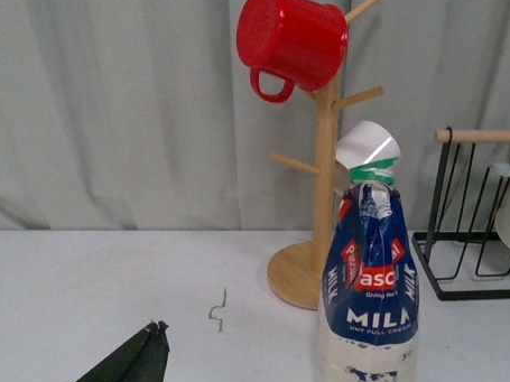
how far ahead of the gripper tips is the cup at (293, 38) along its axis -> 297 mm
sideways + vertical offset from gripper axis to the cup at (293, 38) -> left 15 mm / up 27 mm
